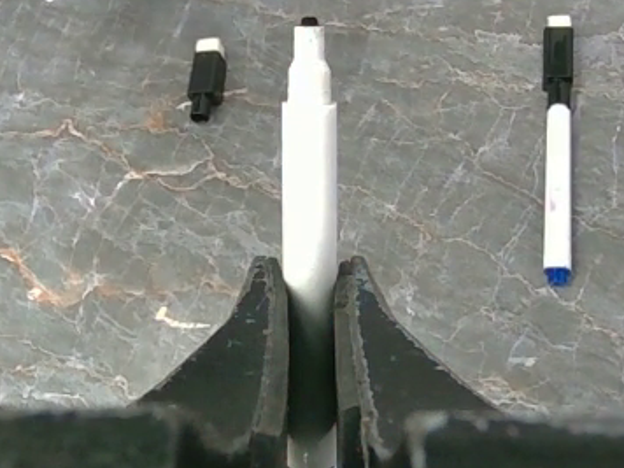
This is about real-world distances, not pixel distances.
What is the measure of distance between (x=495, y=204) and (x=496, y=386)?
0.070 metres

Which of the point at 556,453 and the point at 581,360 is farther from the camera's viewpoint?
the point at 581,360

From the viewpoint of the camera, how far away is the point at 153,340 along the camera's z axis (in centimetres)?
31.0

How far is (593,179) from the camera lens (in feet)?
0.952

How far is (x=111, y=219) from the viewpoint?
33.4cm

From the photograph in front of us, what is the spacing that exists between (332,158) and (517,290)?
18.0 centimetres

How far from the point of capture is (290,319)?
109mm

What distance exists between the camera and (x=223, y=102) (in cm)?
34.2

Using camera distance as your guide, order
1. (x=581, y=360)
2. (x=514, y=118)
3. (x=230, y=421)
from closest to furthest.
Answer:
(x=230, y=421) → (x=581, y=360) → (x=514, y=118)

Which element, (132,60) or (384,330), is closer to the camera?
(384,330)

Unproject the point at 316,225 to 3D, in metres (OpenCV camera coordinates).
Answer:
(0.001, -0.002, 0.123)

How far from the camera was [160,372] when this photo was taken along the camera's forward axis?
304 millimetres

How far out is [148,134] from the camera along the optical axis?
0.346 m

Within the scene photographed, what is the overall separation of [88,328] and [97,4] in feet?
0.556

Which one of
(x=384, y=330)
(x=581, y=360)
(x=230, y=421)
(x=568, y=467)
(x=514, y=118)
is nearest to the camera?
(x=568, y=467)

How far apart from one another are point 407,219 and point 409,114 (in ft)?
0.156

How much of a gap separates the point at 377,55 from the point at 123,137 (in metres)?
0.122

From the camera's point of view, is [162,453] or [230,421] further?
[230,421]

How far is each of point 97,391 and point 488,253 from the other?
0.538ft

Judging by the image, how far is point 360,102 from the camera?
1.069 ft

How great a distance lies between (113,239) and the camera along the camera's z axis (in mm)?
331

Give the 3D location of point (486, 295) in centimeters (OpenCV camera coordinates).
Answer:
(6.5, 2.3, 28.5)

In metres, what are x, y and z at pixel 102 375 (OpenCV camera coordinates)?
(-0.084, 0.057, 0.310)
